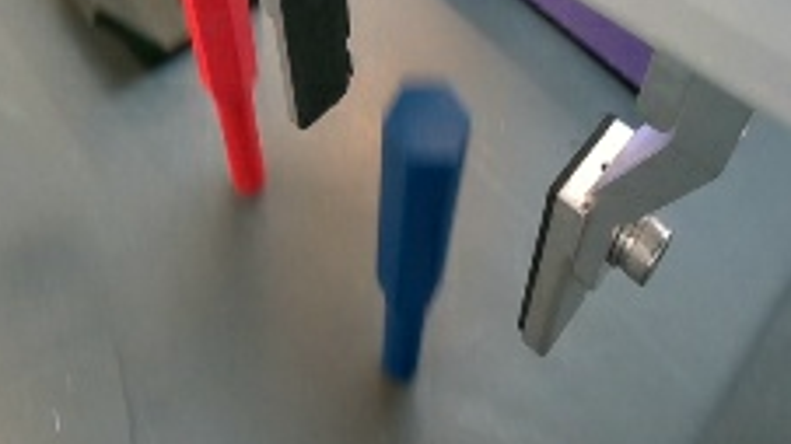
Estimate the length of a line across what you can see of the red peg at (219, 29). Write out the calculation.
Physical size ~ 1.9 cm
Opposite edges: (193, 35), (248, 24)
Size in the image = sqrt((248 - 193)**2 + (35 - 24)**2) = 56 px
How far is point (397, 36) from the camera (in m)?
0.300
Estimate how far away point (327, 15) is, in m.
0.158
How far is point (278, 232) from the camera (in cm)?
24.4
